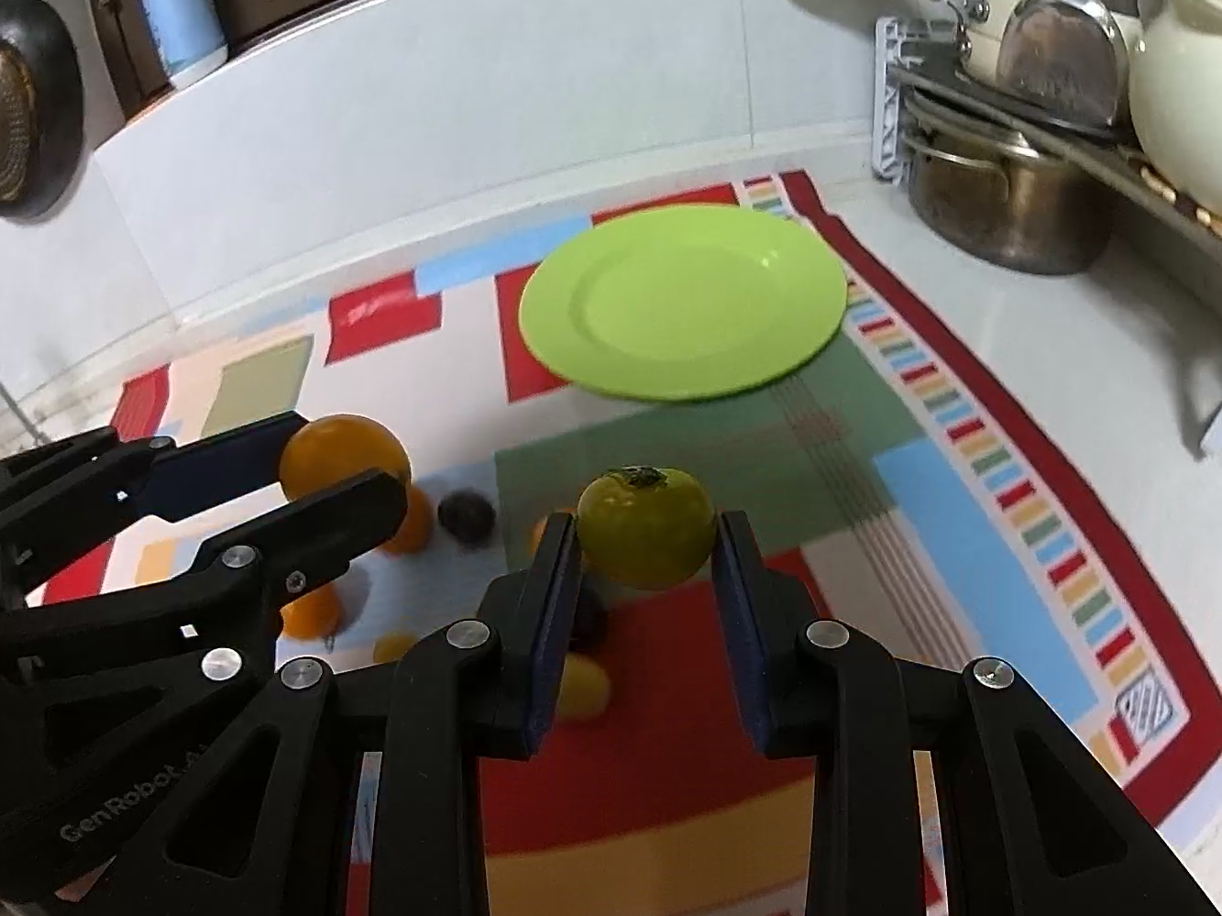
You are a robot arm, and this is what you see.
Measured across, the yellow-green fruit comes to 28 mm.
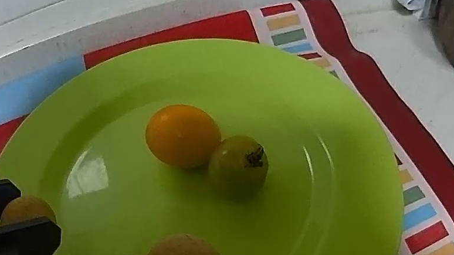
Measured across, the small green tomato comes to 28 mm.
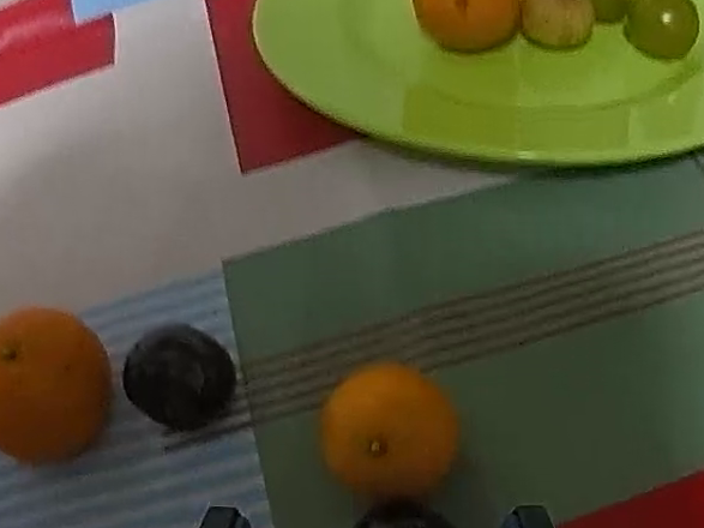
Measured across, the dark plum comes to 29 mm.
